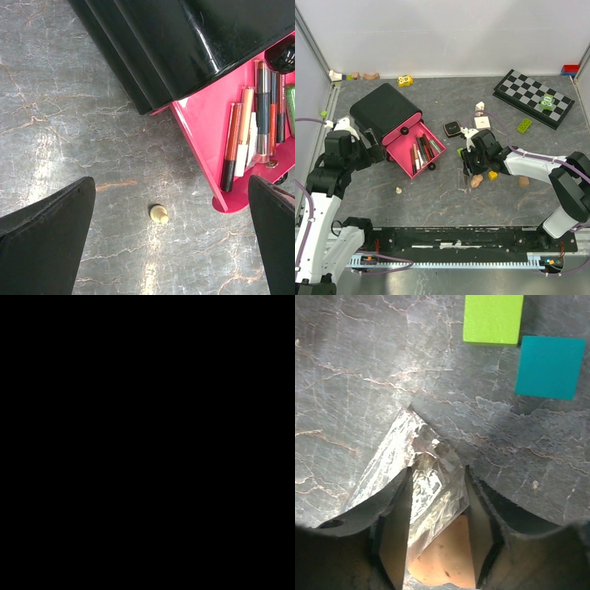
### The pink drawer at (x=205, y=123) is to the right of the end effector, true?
Yes

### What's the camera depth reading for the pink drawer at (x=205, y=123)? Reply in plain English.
Around 287 millimeters.

